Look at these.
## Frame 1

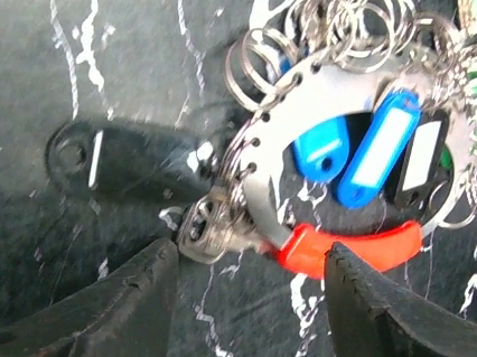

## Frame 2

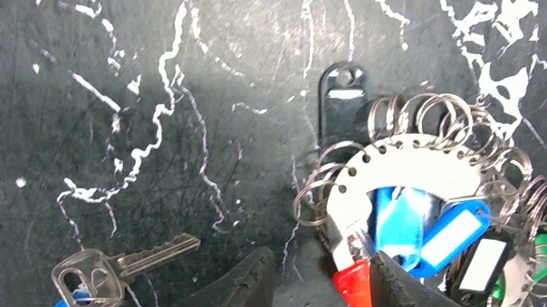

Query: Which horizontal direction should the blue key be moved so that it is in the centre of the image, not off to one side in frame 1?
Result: left
